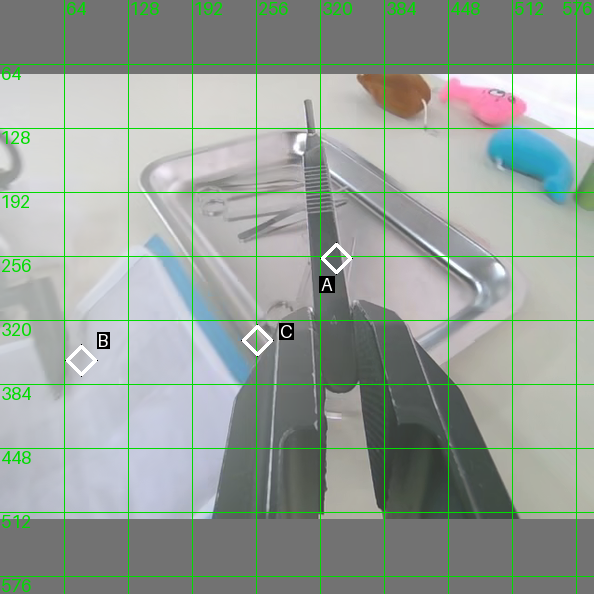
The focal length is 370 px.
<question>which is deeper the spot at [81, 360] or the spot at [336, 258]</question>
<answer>The spot at [81, 360].</answer>
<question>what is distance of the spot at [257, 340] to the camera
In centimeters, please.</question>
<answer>22.8 centimetres.</answer>
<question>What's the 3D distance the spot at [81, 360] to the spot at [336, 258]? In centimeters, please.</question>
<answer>18.7 centimetres.</answer>
